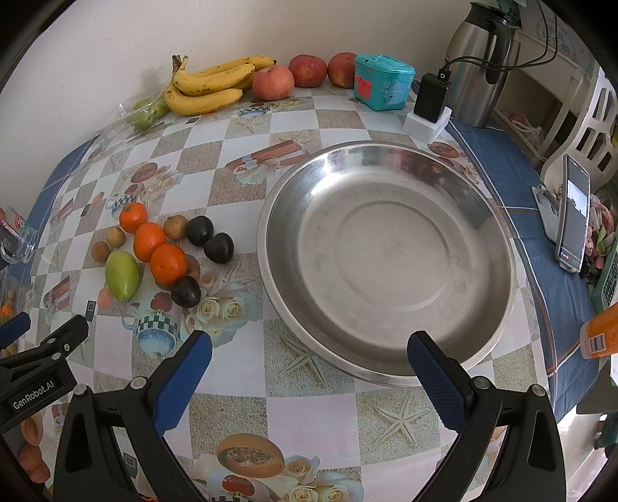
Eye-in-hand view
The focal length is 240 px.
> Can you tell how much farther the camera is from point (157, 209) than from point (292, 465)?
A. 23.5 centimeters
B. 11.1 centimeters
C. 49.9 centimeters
B.
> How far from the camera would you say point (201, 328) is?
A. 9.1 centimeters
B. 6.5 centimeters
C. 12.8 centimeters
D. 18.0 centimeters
D.
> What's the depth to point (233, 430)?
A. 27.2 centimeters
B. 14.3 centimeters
B.
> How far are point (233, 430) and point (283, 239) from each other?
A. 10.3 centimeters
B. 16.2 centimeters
B.
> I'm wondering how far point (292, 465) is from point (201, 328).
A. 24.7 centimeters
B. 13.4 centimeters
B.
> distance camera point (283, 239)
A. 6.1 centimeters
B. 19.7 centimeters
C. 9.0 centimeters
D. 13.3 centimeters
B.
